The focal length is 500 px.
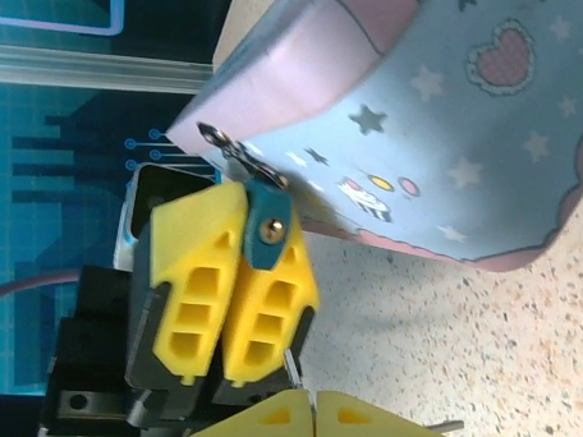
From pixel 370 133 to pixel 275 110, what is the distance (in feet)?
0.08

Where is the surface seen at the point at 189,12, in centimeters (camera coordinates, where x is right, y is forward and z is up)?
(-14.8, 74.3, 30.2)

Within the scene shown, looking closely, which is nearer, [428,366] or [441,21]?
[441,21]

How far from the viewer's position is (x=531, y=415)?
0.666 ft

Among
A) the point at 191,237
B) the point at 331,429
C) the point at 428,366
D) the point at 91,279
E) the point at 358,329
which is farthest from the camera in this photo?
the point at 358,329

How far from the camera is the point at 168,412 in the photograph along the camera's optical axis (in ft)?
0.56

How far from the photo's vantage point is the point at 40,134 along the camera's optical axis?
788 mm

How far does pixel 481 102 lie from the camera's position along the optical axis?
98mm

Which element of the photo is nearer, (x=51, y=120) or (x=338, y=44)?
(x=338, y=44)

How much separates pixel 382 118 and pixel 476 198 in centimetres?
2.7

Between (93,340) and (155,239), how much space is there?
5.7 cm

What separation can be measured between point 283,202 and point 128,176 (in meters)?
0.72

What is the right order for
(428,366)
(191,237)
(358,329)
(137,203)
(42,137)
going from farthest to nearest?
(42,137) → (358,329) → (428,366) → (137,203) → (191,237)

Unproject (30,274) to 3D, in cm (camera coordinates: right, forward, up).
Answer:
(-37.8, 73.1, -8.1)

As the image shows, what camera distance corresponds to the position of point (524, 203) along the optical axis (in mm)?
107

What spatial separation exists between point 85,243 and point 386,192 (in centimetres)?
73.3

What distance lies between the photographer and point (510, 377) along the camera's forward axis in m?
0.21

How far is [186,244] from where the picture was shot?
0.508 ft

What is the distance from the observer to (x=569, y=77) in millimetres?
104

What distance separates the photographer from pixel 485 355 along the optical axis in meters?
0.23

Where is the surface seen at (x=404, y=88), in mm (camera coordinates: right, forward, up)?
(21, 95, 25)

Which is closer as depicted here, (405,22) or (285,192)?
(405,22)

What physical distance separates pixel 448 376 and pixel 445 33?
20.7cm
